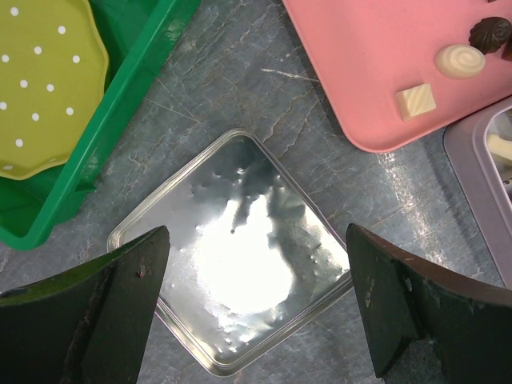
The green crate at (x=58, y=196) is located 18.9 cm from the end effector's fingertips.
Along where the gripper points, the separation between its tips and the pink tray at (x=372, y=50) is 19.1 cm.
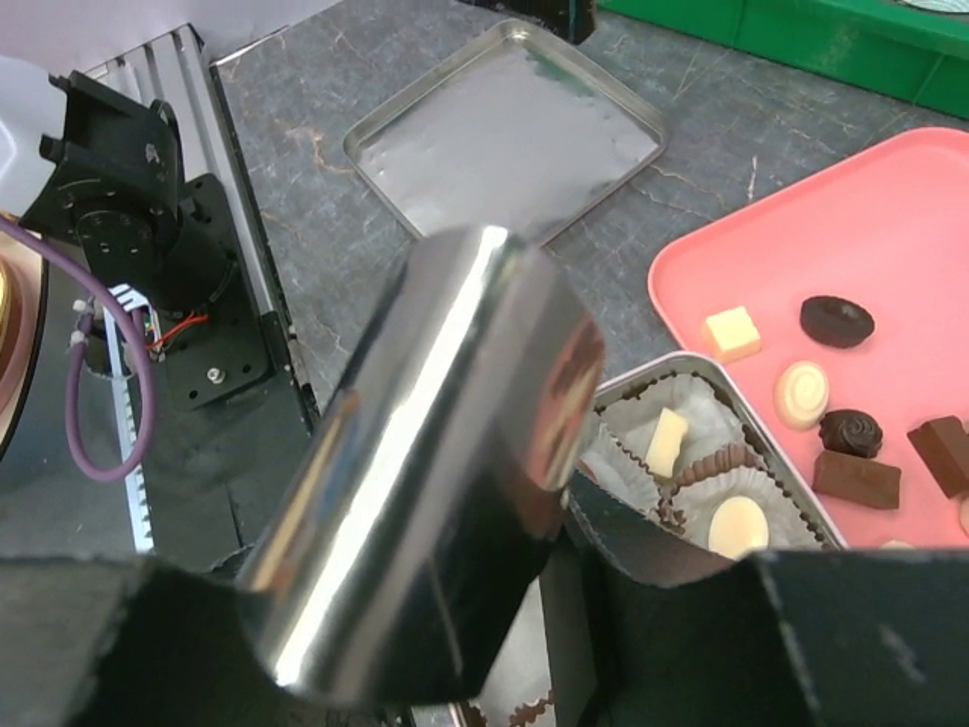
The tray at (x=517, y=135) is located 34.5 cm from the end effector's fingertips.
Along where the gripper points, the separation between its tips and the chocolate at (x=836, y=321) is 14.1 cm.
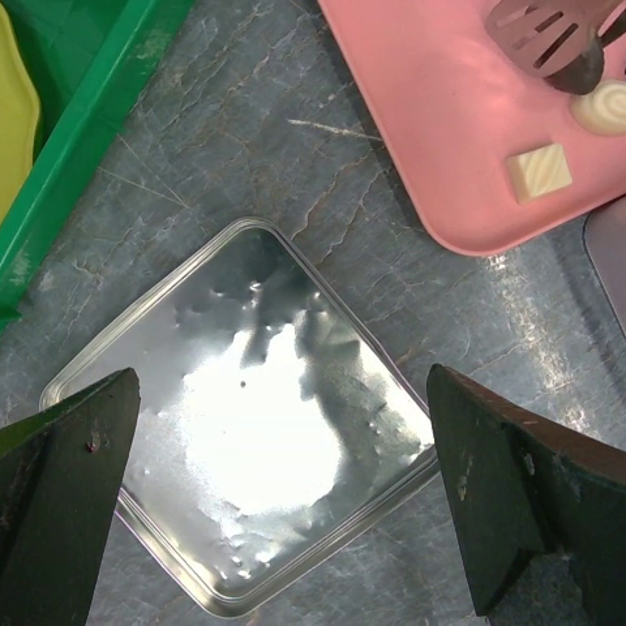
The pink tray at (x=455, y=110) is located 20.4 cm from the end effector's fingertips.
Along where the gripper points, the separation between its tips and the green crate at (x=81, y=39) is 22.3 cm.
